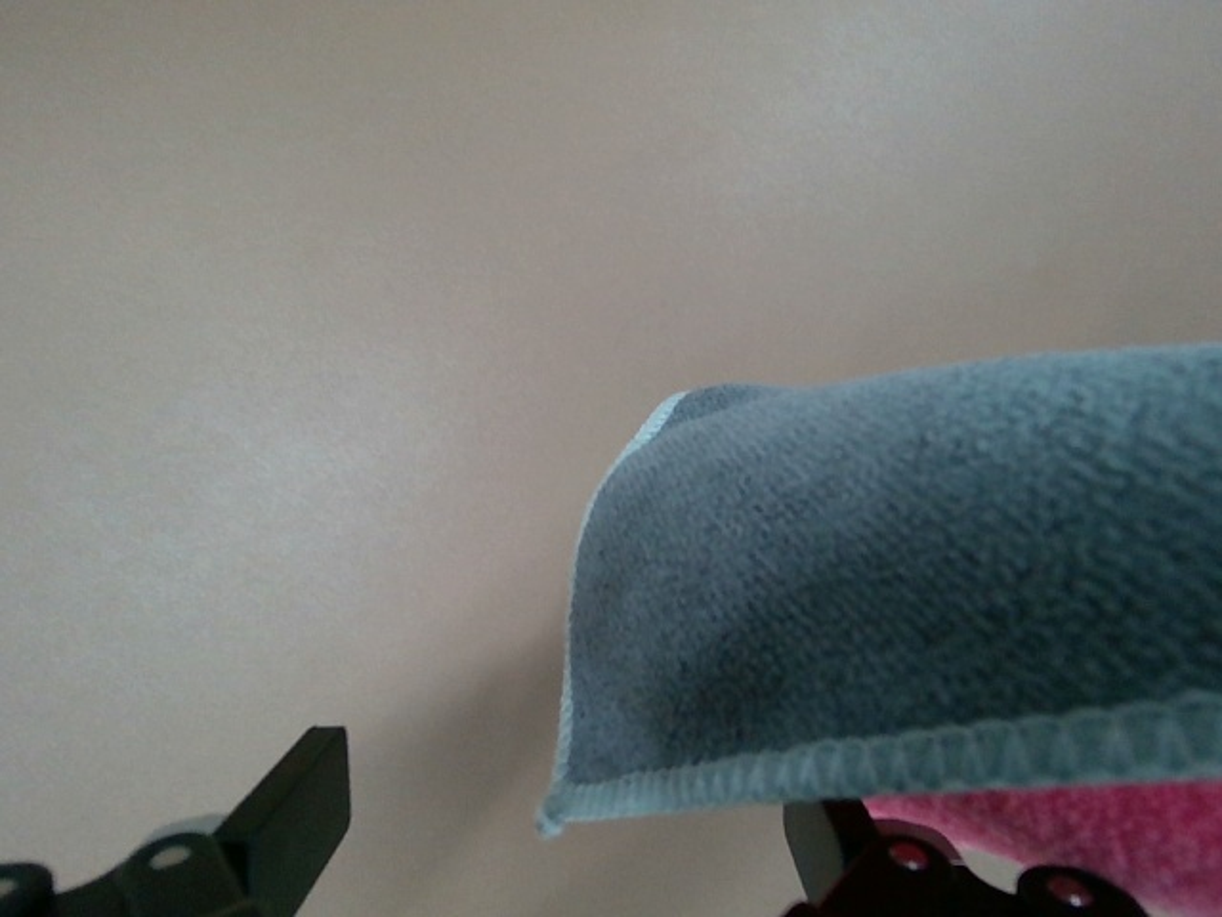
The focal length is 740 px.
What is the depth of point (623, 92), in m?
0.37
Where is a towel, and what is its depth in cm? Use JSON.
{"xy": [923, 581], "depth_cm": 10.6}
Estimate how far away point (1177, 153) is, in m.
0.47
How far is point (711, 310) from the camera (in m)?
0.37
